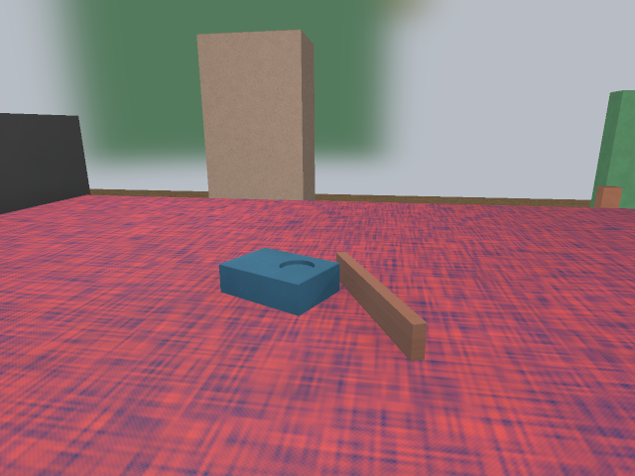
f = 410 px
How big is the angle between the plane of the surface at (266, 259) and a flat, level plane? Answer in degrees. 0
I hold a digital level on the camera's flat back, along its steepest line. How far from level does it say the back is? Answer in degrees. 75
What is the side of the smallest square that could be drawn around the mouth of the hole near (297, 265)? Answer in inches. 1.1
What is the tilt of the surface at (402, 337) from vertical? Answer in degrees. 0
